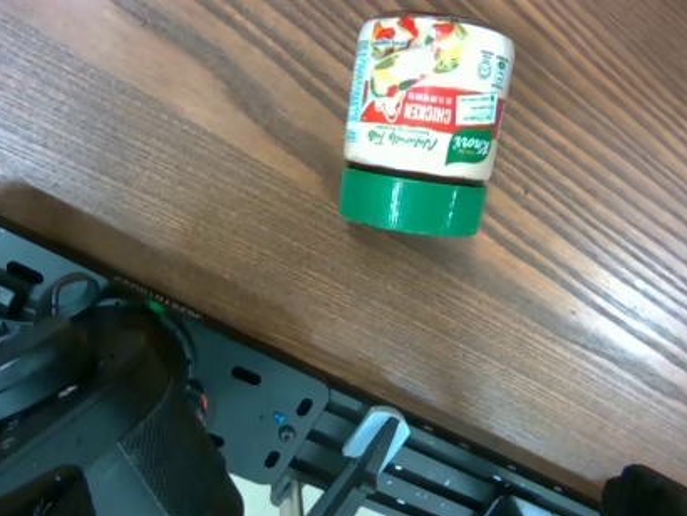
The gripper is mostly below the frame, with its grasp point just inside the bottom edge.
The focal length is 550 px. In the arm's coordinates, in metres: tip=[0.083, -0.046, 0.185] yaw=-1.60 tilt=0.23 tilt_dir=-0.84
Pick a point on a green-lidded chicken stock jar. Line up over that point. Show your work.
Green-lidded chicken stock jar: pixel (431, 76)
Where the gripper would land: (293, 253)
Offset right in the image ≈ 0.052 m
Offset up in the image ≈ 0.082 m
Image right, in the arm's axes = (cos(yaw), sin(yaw)) = (cos(-1.60), sin(-1.60)) = (-0.029, -1.000)
Image up, in the arm's axes = (-sin(yaw), cos(yaw)) = (1.000, -0.029)
Move = offset right · image right + offset up · image up = 0.052 · (-0.029, -1.000) + 0.082 · (1.000, -0.029) = (0.080, -0.054) m
Goal = tip + move = (0.083, -0.046) + (0.080, -0.054) = (0.163, -0.100) m
Length of the move = √(0.080² + (-0.054)²) = 0.097 m
Lined up already (within 0.02 m)? 0.097 ≥ 0.02, so no
